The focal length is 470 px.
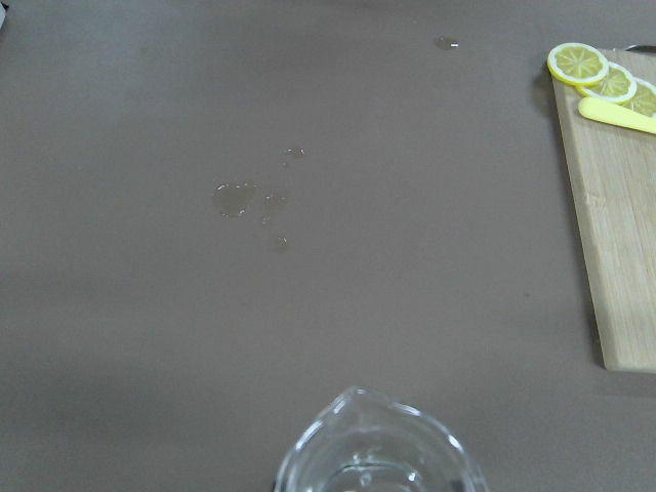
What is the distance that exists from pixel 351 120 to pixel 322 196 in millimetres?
90

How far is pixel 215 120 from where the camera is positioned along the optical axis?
1.473ft

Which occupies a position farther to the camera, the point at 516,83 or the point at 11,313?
the point at 516,83

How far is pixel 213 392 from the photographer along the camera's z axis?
1.135ft

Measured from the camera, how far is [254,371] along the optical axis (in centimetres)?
35.4

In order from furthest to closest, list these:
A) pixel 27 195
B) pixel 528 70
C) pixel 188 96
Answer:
pixel 528 70, pixel 188 96, pixel 27 195

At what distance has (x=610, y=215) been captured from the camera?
0.406 metres

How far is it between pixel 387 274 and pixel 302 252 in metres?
0.073

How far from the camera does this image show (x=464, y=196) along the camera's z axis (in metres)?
0.427

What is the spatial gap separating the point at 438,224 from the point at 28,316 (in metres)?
0.337

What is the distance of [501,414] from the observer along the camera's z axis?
350mm

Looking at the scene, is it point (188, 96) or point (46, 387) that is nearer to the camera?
point (46, 387)

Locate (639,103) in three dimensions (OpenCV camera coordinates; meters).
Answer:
(0.298, -0.136, 0.454)

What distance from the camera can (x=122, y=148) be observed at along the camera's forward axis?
0.430 metres

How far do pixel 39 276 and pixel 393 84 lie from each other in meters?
0.364

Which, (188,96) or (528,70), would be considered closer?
(188,96)

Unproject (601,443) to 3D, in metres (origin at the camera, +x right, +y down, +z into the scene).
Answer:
(0.198, 0.145, 0.345)

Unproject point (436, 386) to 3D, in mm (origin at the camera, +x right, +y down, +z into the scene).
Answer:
(80, 107, 356)

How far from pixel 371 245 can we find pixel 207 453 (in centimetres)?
20.2

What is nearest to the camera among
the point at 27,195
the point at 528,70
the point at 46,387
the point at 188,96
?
the point at 46,387

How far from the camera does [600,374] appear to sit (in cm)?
36.6

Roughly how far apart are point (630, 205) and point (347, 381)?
0.289 meters

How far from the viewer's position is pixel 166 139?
436 mm
